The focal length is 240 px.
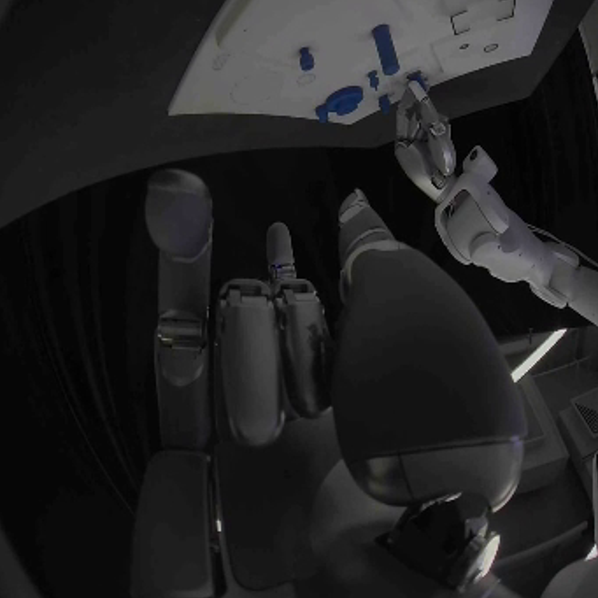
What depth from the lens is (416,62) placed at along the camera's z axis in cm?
22.2

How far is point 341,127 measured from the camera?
18.62 inches

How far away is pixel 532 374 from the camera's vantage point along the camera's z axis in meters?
1.589

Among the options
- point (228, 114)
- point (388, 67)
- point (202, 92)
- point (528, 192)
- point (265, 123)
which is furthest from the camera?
point (528, 192)

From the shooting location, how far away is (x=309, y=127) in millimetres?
426

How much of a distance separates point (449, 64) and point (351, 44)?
19.6 centimetres

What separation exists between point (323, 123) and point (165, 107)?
1.052 ft

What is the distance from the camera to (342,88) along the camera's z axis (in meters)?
0.285

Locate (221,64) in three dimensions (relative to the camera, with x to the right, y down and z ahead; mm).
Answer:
(-78, -169, 169)

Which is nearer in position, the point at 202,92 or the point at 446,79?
the point at 202,92

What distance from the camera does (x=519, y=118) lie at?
788 mm

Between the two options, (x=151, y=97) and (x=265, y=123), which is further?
(x=265, y=123)

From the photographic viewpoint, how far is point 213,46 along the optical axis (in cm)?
14.4

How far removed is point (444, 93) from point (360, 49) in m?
0.344

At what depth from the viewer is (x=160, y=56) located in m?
0.137

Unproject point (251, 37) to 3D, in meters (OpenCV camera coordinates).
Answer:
(-0.043, -0.156, 0.134)

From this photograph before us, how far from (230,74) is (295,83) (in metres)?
0.091

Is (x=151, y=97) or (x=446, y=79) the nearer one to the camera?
(x=151, y=97)

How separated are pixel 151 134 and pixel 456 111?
29.17 inches

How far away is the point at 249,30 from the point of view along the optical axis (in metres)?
0.126

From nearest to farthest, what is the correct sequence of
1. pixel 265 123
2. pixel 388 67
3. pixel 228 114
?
pixel 388 67 < pixel 228 114 < pixel 265 123

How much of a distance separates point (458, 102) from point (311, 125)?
396mm

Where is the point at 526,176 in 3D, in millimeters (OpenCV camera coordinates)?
(1301, -556, 858)
